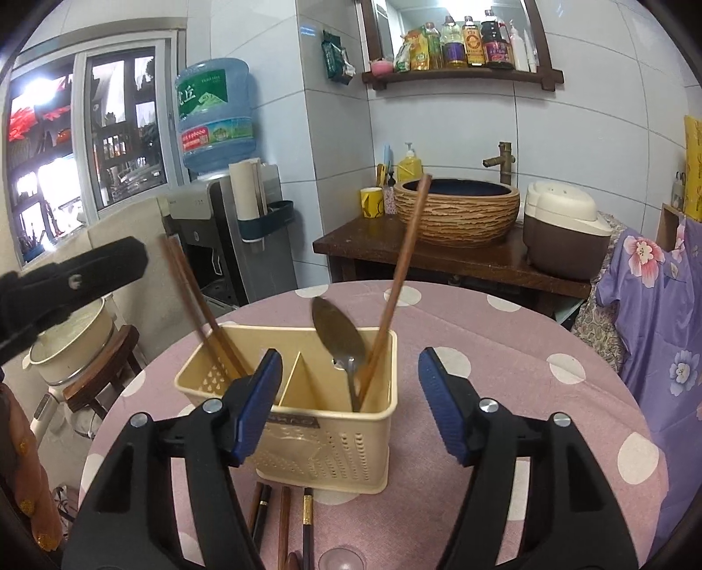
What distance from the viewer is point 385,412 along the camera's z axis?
0.393 feet

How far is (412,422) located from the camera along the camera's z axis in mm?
264

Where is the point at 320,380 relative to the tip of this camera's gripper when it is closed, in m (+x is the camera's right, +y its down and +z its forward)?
(-0.024, 0.040, 0.073)

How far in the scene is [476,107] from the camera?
0.742 metres

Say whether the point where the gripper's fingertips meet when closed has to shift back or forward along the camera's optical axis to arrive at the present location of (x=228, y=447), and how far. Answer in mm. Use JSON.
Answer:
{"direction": "back", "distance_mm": 71}

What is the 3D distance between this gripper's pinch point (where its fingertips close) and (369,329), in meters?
0.052

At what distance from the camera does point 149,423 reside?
5.8cm

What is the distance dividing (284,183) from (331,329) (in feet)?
2.607

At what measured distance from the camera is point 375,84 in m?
0.851

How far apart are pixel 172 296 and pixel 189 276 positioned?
0.923 meters

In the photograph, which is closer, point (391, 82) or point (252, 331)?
point (252, 331)

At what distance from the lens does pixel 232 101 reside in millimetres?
629

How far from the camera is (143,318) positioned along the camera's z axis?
784 millimetres

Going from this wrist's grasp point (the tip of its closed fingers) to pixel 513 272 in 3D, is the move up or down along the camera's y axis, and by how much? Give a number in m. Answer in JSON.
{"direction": "up", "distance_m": 0.061}

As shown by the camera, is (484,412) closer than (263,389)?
Yes

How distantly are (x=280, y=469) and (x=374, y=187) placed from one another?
0.990 m

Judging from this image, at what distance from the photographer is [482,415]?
67 millimetres

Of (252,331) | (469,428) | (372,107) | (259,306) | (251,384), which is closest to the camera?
(469,428)

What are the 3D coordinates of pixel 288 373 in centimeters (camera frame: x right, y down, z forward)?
(-4.9, 7.2, 20.4)

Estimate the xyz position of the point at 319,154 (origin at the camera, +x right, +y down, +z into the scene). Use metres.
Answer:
(-0.096, -0.403, 0.772)

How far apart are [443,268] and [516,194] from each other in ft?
1.006

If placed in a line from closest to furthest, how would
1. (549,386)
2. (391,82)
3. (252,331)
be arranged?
1. (252,331)
2. (549,386)
3. (391,82)

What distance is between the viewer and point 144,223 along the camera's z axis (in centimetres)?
74.2

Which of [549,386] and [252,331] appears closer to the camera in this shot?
[252,331]

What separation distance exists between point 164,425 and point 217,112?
85.0 centimetres

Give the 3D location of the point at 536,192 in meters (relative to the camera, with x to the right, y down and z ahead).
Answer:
(0.402, -0.195, 0.453)

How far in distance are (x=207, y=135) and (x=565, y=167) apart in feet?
3.926
